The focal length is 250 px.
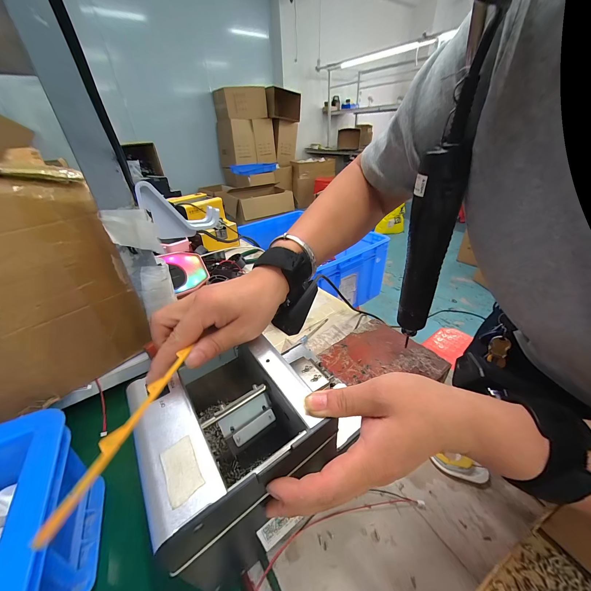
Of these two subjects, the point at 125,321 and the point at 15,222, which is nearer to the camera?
the point at 15,222

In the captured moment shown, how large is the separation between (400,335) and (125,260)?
378 millimetres

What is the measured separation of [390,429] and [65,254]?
0.356 metres

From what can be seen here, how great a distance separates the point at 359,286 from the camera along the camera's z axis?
2.982ft

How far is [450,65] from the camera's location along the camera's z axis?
0.638ft

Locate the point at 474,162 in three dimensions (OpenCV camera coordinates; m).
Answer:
(0.139, -0.104, 0.197)

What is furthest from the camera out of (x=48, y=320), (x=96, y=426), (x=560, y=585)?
(x=96, y=426)

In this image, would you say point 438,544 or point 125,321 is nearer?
point 438,544

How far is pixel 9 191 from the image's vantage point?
0.768 feet

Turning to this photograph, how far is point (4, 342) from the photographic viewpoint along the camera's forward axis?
0.858 ft

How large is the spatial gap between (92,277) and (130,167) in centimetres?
147.2

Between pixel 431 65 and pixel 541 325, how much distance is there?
24.1 cm

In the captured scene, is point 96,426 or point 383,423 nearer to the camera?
point 383,423

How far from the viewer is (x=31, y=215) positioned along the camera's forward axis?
24.8 cm

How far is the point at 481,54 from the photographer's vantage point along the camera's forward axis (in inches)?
6.47

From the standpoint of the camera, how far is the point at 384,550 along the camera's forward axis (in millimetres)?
223

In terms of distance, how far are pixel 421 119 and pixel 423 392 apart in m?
0.228

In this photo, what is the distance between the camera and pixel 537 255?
206 mm

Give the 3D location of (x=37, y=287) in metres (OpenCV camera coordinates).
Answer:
(-0.273, -0.009, 0.267)

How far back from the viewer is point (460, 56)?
18.4cm

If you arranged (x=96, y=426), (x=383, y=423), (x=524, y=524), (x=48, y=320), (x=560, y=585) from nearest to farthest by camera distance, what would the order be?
(x=383, y=423)
(x=560, y=585)
(x=524, y=524)
(x=48, y=320)
(x=96, y=426)

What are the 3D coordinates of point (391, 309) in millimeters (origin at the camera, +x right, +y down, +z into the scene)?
(720, 108, 1901)

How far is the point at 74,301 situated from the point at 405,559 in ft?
1.396
